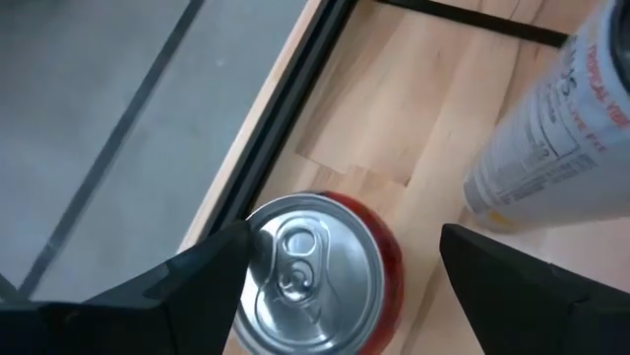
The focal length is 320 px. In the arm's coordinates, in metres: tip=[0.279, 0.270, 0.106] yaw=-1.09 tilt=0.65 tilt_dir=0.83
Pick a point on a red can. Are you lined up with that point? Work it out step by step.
Red can: pixel (320, 271)
Going straight down, the gripper lands at: (347, 236)
Gap right in the picture: about -0.007 m
Gap up in the picture: about -0.011 m
Picture right, in the arm's axes = (cos(yaw), sin(yaw)) = (cos(-1.09), sin(-1.09)) = (0.462, -0.887)
Picture up, in the arm's axes = (-sin(yaw), cos(yaw)) = (0.887, 0.462)
Move = gap right * picture right + gap up * picture up = -0.007 * (0.462, -0.887) + (-0.011) * (0.887, 0.462) = (-0.013, 0.001) m
Target = tip + move = (0.279, 0.270) + (-0.013, 0.001) = (0.266, 0.271) m
Length of the move = sqrt((-0.013)^2 + 0.001^2) = 0.013 m
Lined up (within 0.02 m)? 0.013 < 0.02, so yes
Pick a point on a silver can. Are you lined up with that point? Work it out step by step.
Silver can: pixel (556, 117)
Going straight down, the gripper lands at: (347, 236)
Gap right in the picture: about 0.060 m
Gap up in the picture: about 0.029 m
Picture right, in the arm's axes = (cos(yaw), sin(yaw)) = (cos(-1.09), sin(-1.09)) = (0.462, -0.887)
Picture up, in the arm's axes = (-sin(yaw), cos(yaw)) = (0.887, 0.462)
Move = gap right * picture right + gap up * picture up = 0.060 * (0.462, -0.887) + 0.029 * (0.887, 0.462) = (0.053, -0.040) m
Target = tip + move = (0.279, 0.270) + (0.053, -0.040) = (0.332, 0.230) m
Length of the move = sqrt(0.053^2 + (-0.040)^2) = 0.066 m
Lined up (within 0.02 m)? 0.066 >= 0.02, so no
